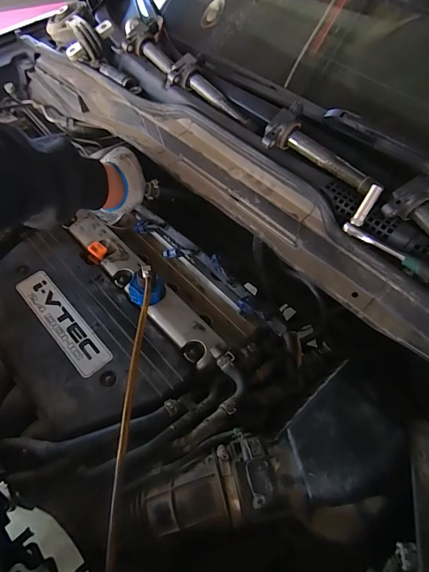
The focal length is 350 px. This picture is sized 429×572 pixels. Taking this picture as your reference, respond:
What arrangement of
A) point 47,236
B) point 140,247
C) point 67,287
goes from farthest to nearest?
point 140,247 → point 47,236 → point 67,287

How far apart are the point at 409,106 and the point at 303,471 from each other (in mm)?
515

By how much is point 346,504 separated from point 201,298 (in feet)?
1.272

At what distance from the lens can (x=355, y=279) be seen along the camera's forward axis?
47.5 cm

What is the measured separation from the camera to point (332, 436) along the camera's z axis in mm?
426

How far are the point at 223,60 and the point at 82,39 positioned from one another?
0.268 meters

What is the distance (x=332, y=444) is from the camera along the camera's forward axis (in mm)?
420

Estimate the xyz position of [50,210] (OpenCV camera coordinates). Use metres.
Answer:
(-0.194, -0.089, 0.409)

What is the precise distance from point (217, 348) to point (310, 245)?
0.214 metres

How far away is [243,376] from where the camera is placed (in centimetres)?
57.2

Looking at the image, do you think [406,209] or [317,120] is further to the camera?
[317,120]

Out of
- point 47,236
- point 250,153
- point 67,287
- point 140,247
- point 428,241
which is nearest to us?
point 428,241

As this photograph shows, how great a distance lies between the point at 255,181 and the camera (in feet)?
1.671

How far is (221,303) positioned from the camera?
0.650 m

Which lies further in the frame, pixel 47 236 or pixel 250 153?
pixel 47 236

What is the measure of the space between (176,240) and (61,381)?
33.2 cm

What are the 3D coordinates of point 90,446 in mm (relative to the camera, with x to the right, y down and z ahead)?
(-163, 210, 453)

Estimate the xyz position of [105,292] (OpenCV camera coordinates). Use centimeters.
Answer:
(-19.0, 1.1, 60.2)

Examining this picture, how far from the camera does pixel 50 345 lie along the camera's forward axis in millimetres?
541

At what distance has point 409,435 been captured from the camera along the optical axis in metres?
0.447

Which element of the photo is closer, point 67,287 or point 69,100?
point 67,287

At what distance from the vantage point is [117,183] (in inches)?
19.87

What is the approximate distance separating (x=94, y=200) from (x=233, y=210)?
20.9cm
